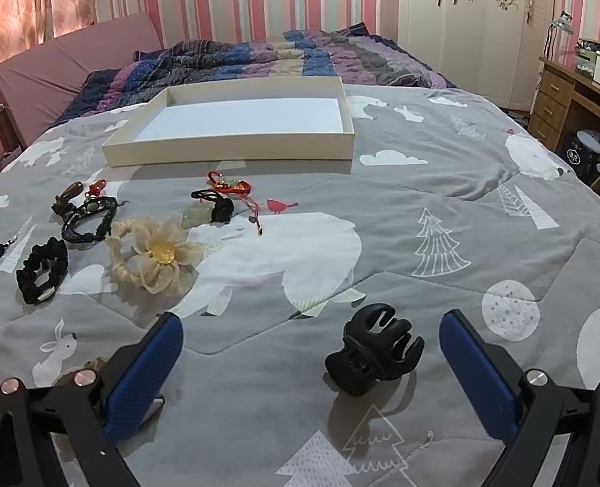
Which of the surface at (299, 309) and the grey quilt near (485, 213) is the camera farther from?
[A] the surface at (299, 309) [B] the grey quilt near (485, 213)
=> B
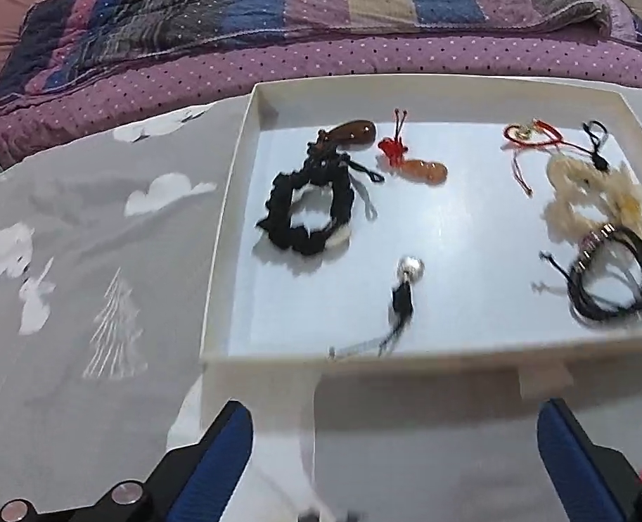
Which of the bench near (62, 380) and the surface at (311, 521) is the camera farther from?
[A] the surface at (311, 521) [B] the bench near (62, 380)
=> B
